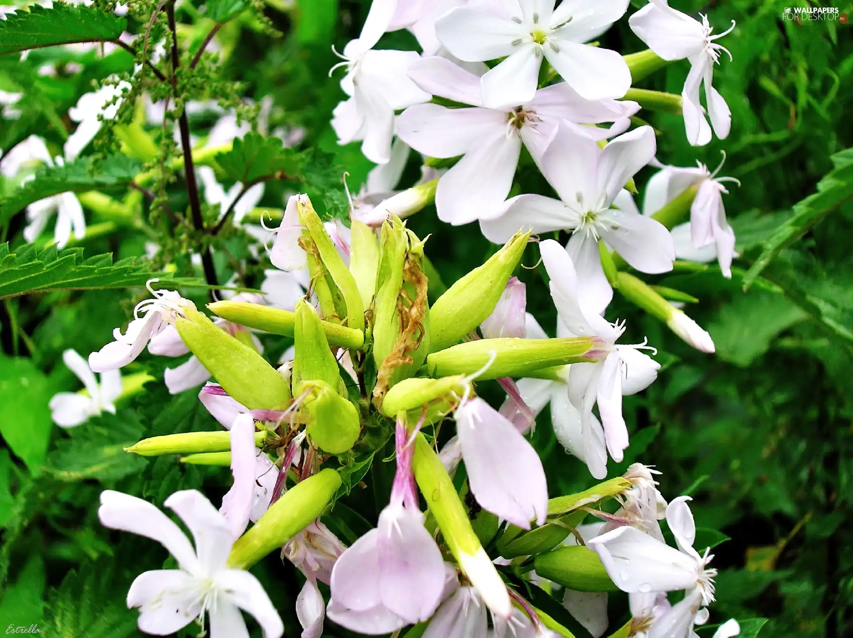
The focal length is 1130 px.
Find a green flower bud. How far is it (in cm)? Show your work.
Pixel: (510, 356)
Edge pixels: (426, 364), (599, 350)
Span in pixels = sqrt((599 - 426)^2 + (364 - 350)^2) = 174 px
Actual span: about 2.1 cm
Depth = focal length * actual span / span in pixels = 1130 * 2.1 / 174 = 13.6 cm
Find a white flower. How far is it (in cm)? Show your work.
Pixel: (491, 134)
Edge pixels: (406, 142), (636, 110)
Span in pixels = sqrt((636 - 406)^2 + (142 - 110)^2) = 232 px
Actual span: about 3.3 cm
Depth = focal length * actual span / span in pixels = 1130 * 3.3 / 232 = 16.1 cm
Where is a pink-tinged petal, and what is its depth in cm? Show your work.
Pixel: (498, 467)
Edge pixels: (468, 402), (539, 524)
Span in pixels = sqrt((539 - 468)^2 + (524 - 402)^2) = 141 px
Actual span: about 1.5 cm
Depth = focal length * actual span / span in pixels = 1130 * 1.5 / 141 = 12.0 cm
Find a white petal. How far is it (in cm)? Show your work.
Pixel: (643, 562)
Edge pixels: (587, 542), (696, 581)
Span in pixels = sqrt((696 - 587)^2 + (581 - 542)^2) = 116 px
Actual span: about 1.4 cm
Depth = focal length * actual span / span in pixels = 1130 * 1.4 / 116 = 13.6 cm
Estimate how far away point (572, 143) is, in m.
0.152
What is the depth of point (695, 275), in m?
0.188
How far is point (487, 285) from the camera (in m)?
0.141
